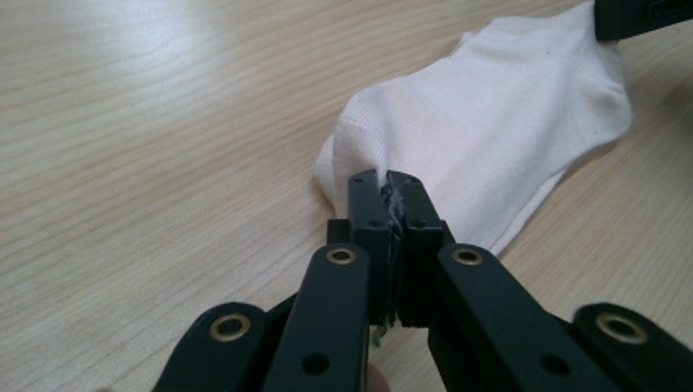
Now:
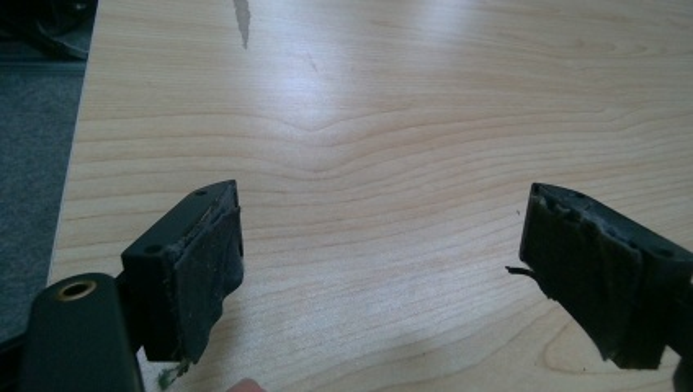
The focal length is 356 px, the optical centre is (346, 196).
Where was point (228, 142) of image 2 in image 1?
out of view
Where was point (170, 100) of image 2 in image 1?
out of view
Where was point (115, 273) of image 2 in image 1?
on the gripper
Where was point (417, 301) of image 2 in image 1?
out of view
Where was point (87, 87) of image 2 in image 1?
out of view
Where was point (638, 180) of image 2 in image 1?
[149, 166]
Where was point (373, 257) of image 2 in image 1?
out of view
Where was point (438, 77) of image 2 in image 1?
out of view
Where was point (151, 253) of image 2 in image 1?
on the gripper
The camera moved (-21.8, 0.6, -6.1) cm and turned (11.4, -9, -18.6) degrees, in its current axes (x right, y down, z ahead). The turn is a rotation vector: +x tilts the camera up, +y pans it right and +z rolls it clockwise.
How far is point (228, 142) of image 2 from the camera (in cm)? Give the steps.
In image 1: out of view, so can't triangulate
Depth ≈ 14.6 cm
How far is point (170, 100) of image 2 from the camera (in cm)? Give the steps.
In image 1: out of view, so can't triangulate
Depth ≈ 15.3 cm
